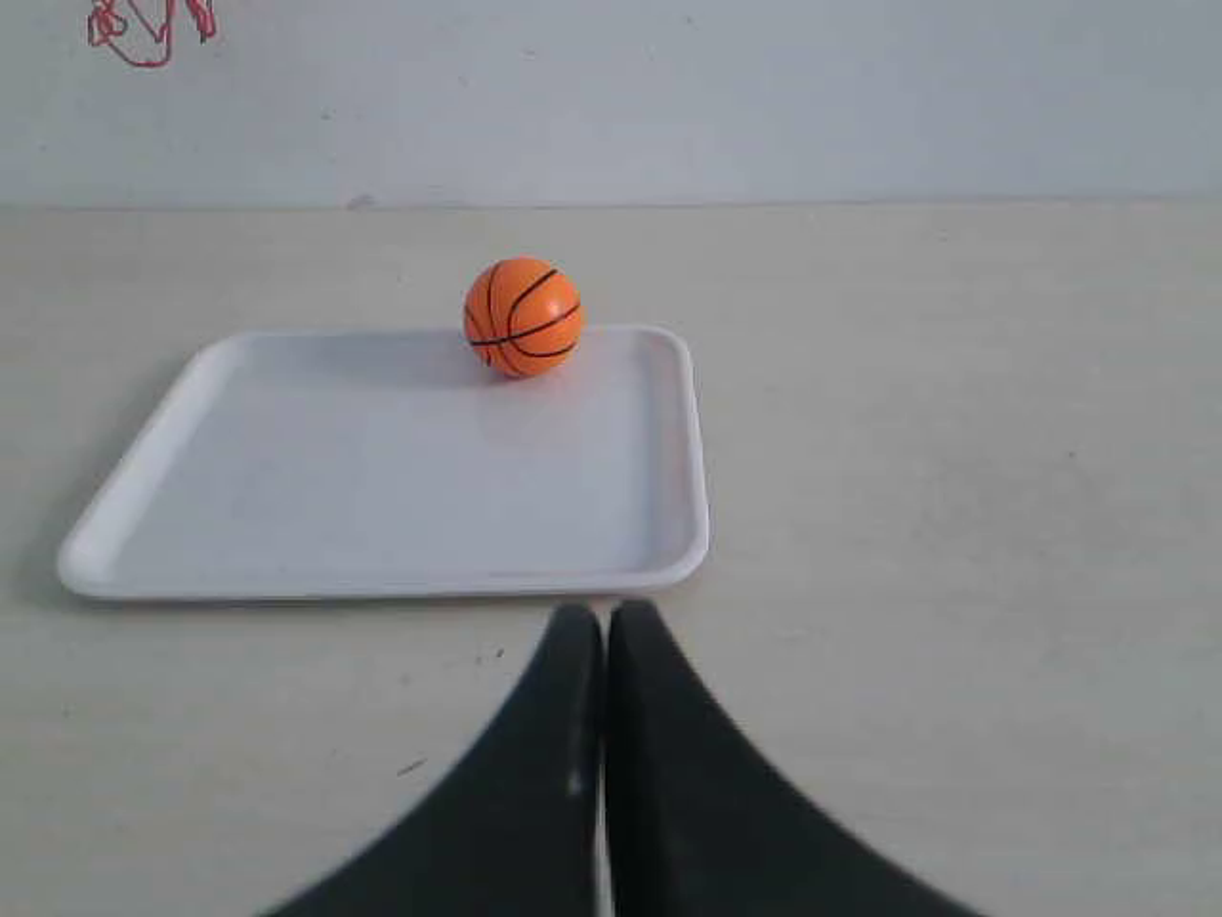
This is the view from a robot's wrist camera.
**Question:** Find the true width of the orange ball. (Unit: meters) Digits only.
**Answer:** 0.058

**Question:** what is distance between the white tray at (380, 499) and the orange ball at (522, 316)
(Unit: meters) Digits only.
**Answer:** 0.108

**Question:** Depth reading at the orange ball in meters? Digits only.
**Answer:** 0.447

